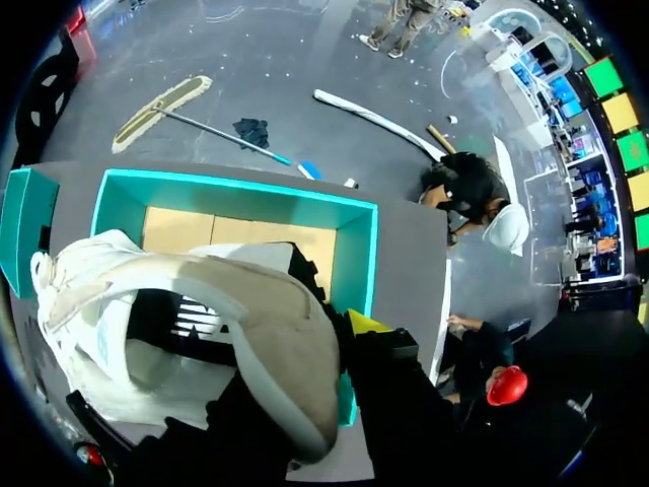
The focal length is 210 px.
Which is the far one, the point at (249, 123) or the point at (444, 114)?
the point at (444, 114)
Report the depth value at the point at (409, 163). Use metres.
1.45 metres
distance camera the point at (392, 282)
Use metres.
0.41 metres
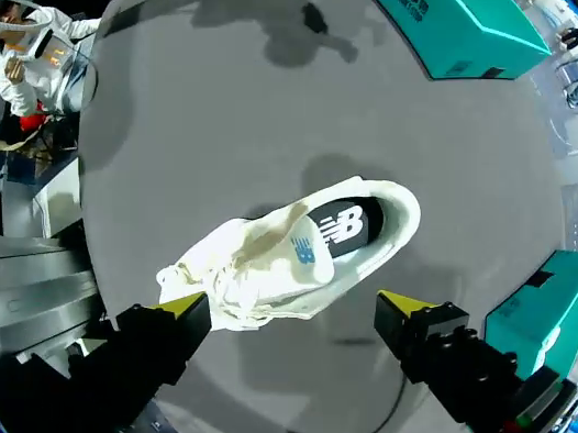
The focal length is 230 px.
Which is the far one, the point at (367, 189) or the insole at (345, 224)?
the insole at (345, 224)
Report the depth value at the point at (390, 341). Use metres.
0.08 metres
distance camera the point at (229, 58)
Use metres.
0.28 metres
